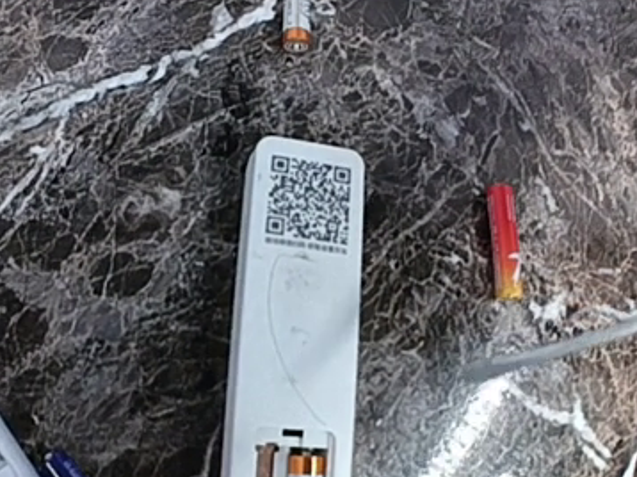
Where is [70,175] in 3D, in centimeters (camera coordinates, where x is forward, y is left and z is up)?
(18.6, 8.0, 2.1)

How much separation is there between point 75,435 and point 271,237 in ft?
0.272

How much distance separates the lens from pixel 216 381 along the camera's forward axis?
181 mm

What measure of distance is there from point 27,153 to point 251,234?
0.081 meters

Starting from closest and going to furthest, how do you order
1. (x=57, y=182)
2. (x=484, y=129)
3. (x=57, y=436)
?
(x=57, y=436) < (x=57, y=182) < (x=484, y=129)

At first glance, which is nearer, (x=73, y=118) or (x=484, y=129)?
(x=73, y=118)

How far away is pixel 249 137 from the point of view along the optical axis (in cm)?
20.7

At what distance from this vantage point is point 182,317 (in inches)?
7.24

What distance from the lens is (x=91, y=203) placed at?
7.29 inches

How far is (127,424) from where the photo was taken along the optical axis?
17.0 cm

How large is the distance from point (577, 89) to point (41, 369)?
0.249 meters

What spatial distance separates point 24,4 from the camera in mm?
197

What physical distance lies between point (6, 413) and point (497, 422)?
164 mm

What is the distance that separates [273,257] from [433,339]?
0.068 meters

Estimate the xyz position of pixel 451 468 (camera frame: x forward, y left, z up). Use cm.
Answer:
(19.5, -4.6, -7.8)

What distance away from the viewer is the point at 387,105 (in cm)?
22.7

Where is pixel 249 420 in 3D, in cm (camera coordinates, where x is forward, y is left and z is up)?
(16.0, 1.9, -5.0)

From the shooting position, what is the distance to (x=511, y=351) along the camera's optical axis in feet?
0.700

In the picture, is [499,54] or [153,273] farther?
[499,54]

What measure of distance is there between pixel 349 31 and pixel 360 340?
120mm

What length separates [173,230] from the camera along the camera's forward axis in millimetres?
191

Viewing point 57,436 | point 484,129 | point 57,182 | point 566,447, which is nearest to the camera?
point 57,436

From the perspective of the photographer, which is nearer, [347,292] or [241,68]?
[347,292]
